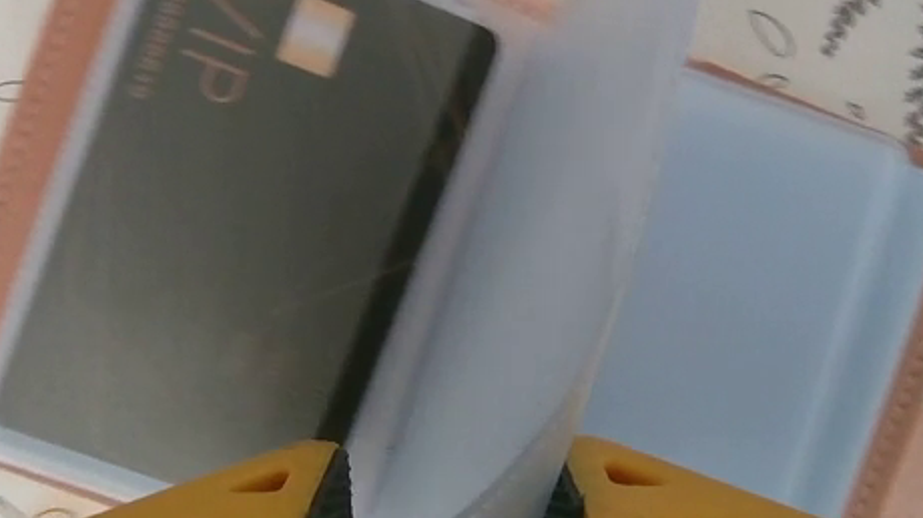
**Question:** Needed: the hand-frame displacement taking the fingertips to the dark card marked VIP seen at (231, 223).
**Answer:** Left 3.3 cm, then up 1.3 cm, then forward 4.0 cm

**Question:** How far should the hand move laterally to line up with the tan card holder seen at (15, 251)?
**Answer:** Left 6.9 cm

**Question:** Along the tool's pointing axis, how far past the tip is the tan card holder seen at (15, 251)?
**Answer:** 3.9 cm

